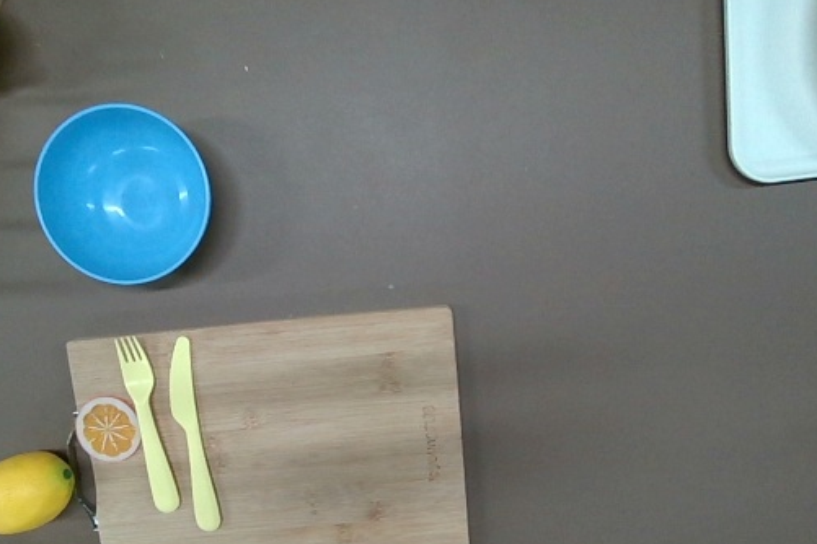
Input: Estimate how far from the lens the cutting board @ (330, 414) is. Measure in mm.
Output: The cutting board @ (330, 414) has a depth from the camera of 544 millimetres.
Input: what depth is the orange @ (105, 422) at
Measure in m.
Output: The estimated depth of the orange @ (105, 422) from the camera is 0.544 metres.
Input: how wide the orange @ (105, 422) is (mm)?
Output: Edge to edge, the orange @ (105, 422) spans 55 millimetres.
